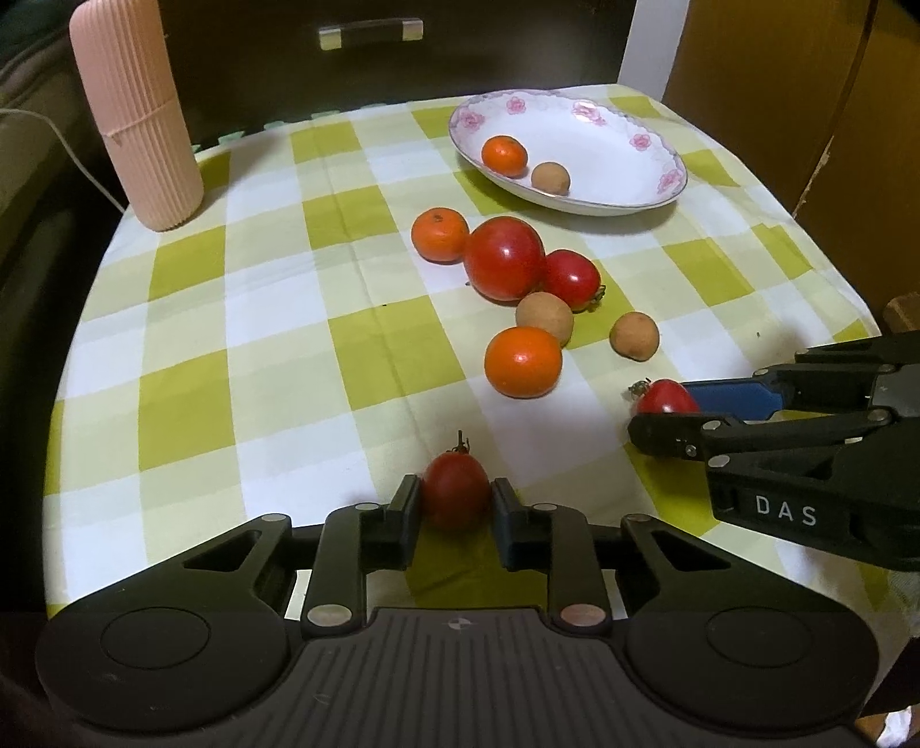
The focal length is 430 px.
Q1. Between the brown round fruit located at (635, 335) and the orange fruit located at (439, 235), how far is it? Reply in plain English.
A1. About 0.115 metres apart.

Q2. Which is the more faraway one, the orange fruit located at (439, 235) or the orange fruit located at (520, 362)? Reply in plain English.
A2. The orange fruit located at (439, 235) is the farther one.

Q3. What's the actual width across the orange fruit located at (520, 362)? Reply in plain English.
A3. About 0.034 metres, judging by the image.

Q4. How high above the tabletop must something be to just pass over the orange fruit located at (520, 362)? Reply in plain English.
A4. It reaches 0.026 metres.

